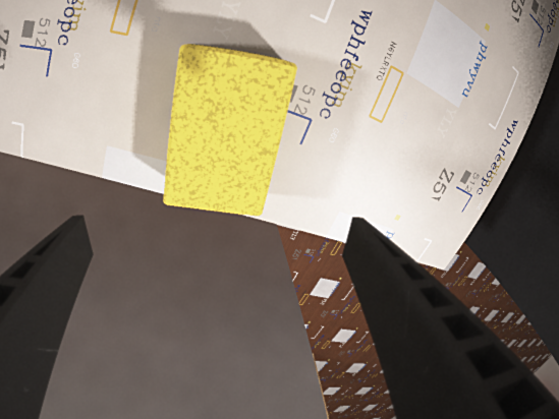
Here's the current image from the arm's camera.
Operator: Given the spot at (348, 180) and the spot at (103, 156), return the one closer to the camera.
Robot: The nearer one is the spot at (103, 156).
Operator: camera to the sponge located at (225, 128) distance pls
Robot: 16.7 cm, roughly.
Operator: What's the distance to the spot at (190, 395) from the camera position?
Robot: The depth is 36.3 cm.
